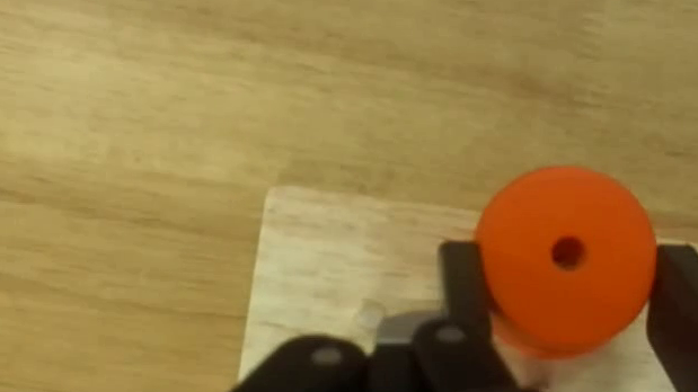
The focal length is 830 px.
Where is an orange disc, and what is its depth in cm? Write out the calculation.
Pixel: (565, 229)
Edges: (548, 168), (592, 350)
Size in the image = √((592 - 548)² + (350 - 168)²) = 187 px
Real size ≈ 3.6 cm
Distance = focal length · real size / size in the image = 830 · 3.6 / 187 = 16.0 cm
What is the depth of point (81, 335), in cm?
19.1
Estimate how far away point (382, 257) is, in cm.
20.0
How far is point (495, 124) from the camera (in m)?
0.209
